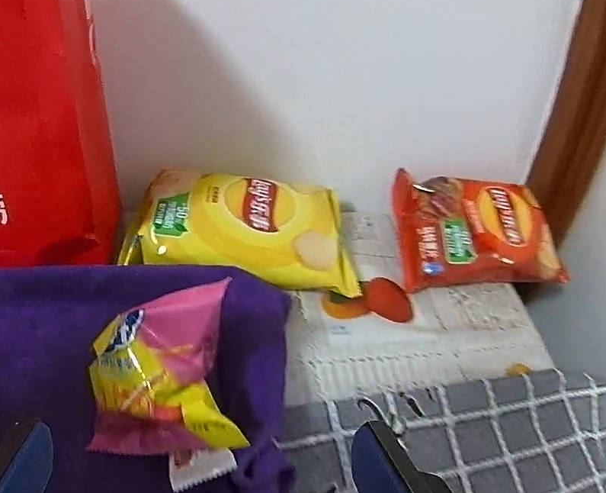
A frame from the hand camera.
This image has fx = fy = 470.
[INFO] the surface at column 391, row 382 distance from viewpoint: 326 mm
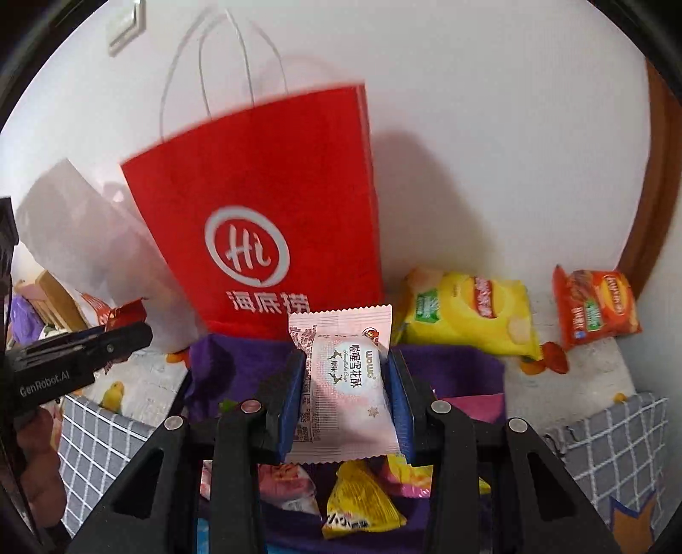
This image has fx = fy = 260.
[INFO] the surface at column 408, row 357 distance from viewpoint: 256 mm
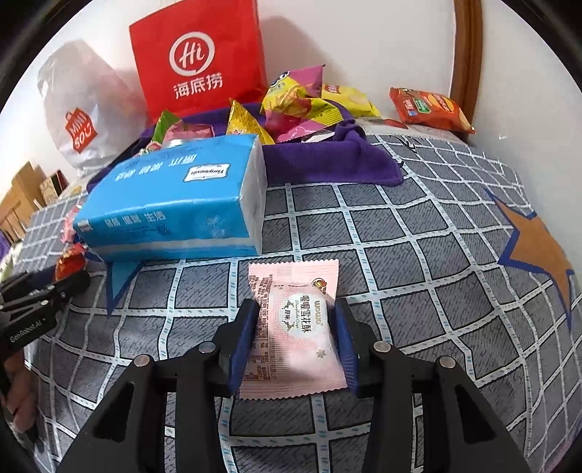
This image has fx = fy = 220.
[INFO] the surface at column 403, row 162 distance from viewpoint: 212 mm
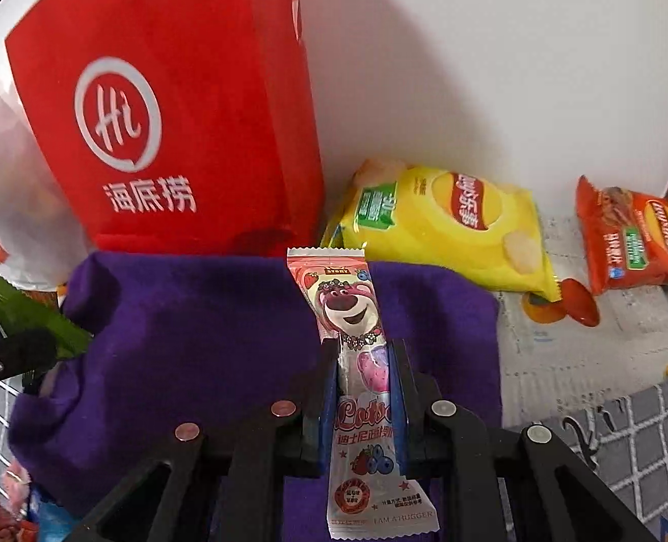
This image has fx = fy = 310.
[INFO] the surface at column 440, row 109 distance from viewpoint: 237 mm
